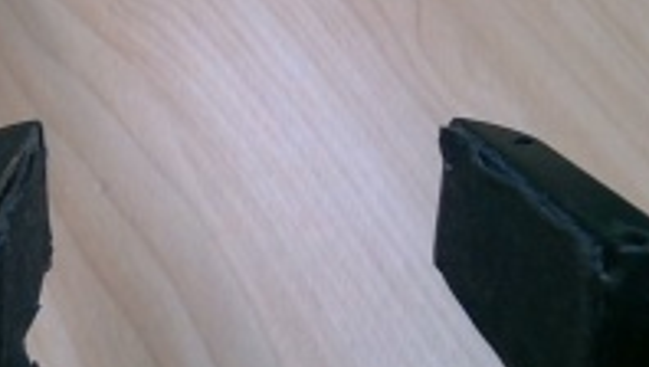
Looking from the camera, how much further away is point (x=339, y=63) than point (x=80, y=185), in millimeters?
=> 35
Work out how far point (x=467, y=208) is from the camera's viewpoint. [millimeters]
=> 96
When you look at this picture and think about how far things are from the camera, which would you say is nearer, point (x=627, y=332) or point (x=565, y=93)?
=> point (x=627, y=332)
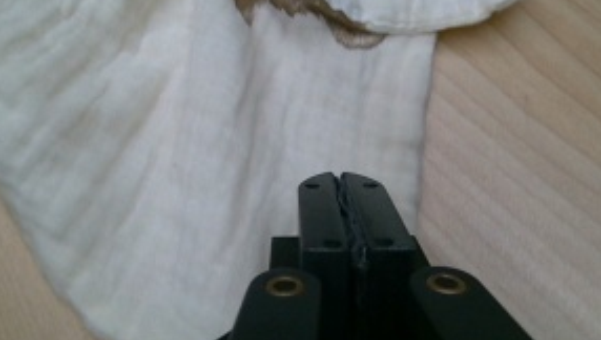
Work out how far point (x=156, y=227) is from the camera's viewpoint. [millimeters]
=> 129
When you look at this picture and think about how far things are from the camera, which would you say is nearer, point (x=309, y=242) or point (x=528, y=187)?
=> point (x=309, y=242)
